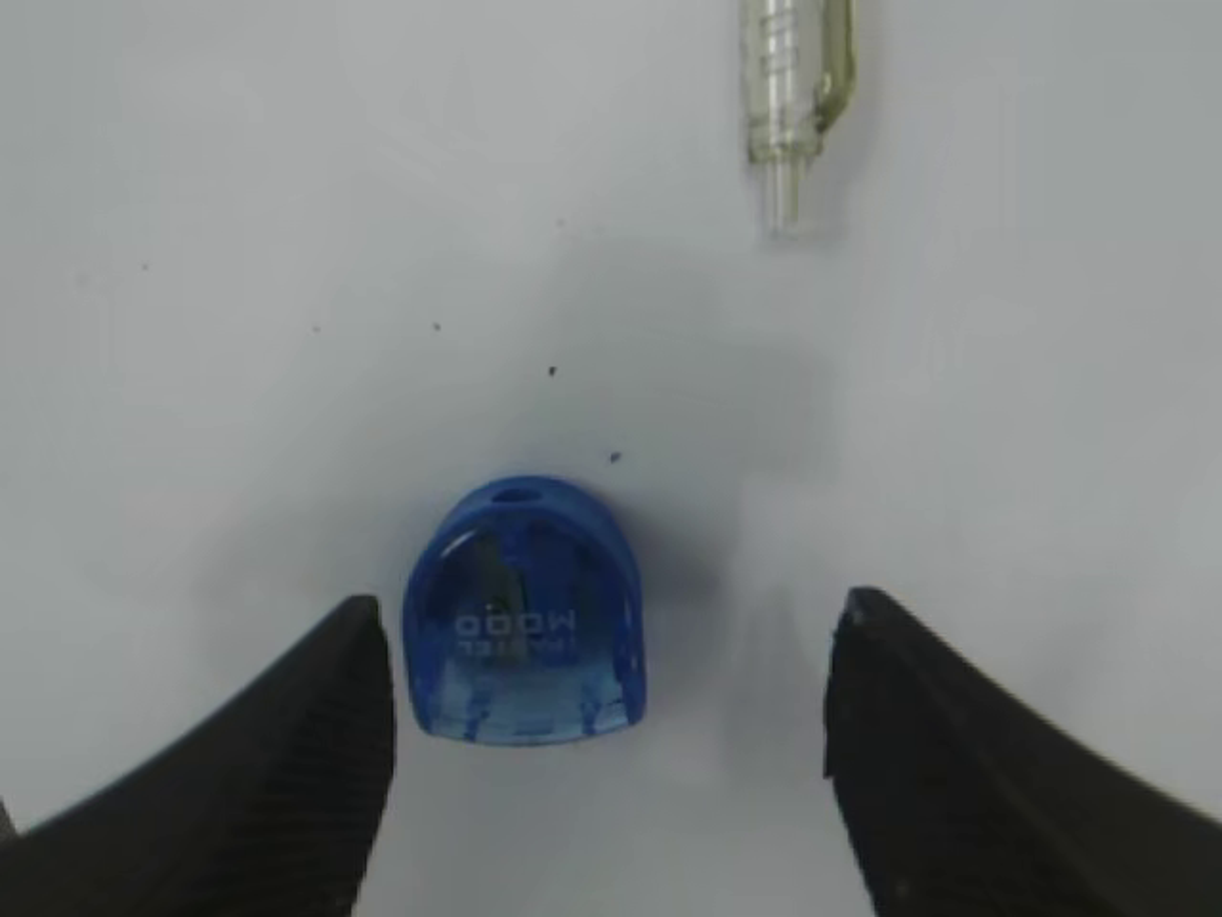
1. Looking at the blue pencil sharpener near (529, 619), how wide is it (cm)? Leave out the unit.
4
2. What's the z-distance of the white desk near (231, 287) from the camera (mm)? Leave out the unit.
149
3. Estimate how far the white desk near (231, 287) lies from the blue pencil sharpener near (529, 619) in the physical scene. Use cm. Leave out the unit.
7
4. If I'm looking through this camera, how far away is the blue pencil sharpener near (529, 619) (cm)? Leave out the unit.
14
